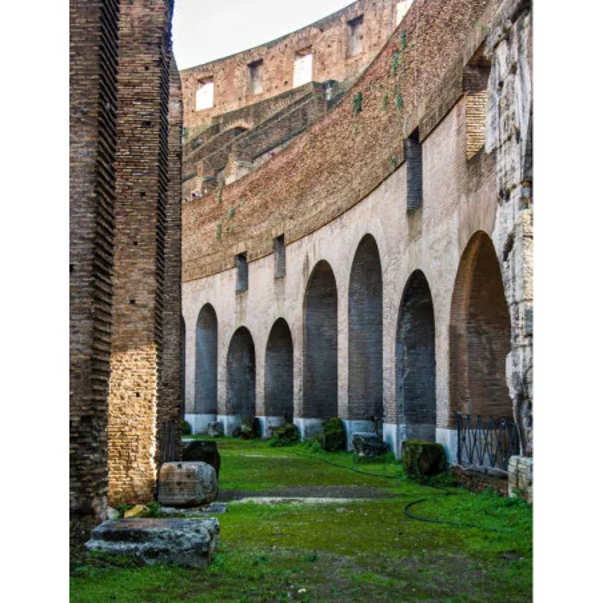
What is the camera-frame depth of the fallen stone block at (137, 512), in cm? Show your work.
Edges: (124, 512), (148, 509)
True size across the view ~ 23.9 cm
Size in pixels = sqrt((148 - 124)**2 + (512 - 509)**2) = 24 px
Focal length ~ 860 px
Depth = focal length * true size / size in pixels = 860 * 23.9 / 24 = 856.4 cm
